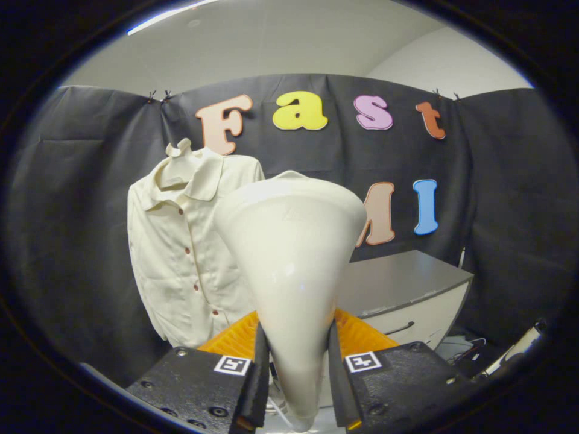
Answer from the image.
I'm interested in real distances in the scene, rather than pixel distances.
How far apart, point to point, are the spot at (325, 89) and the spot at (393, 93)? Reply in plain English.
Straight-line distance, the spot at (325, 89) to the spot at (393, 93): 13.5 inches.

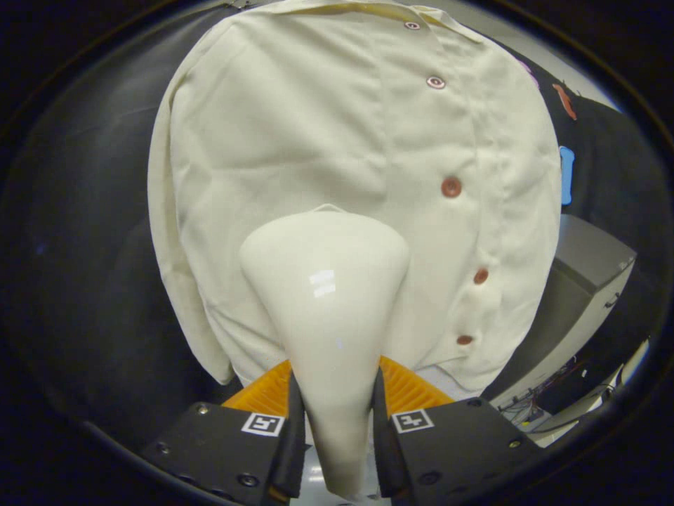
How far apart, point to point, are the spot at (277, 390) and the spot at (277, 209)? Reply in plain English.
Straight-line distance, the spot at (277, 390) to the spot at (277, 209): 4.5 inches.

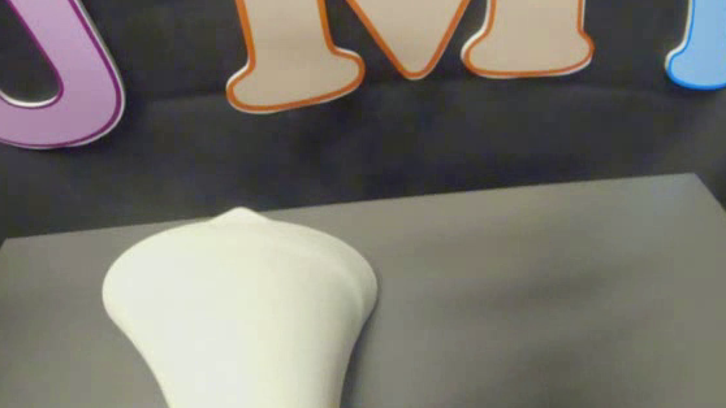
How far apart, point to point, are the spot at (310, 95) and the spot at (387, 61)? Reply in plain English.
Straight-line distance, the spot at (310, 95) to the spot at (387, 61): 3.2 inches.

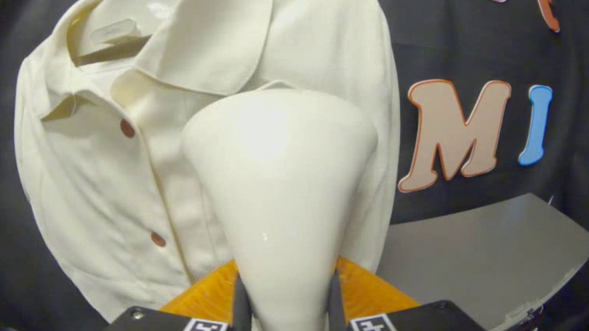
How far apart, point to point, are the spot at (447, 88) and the spot at (406, 55)? Reply in plain English.
Straight-line distance, the spot at (447, 88) to the spot at (406, 55): 5.3 inches.

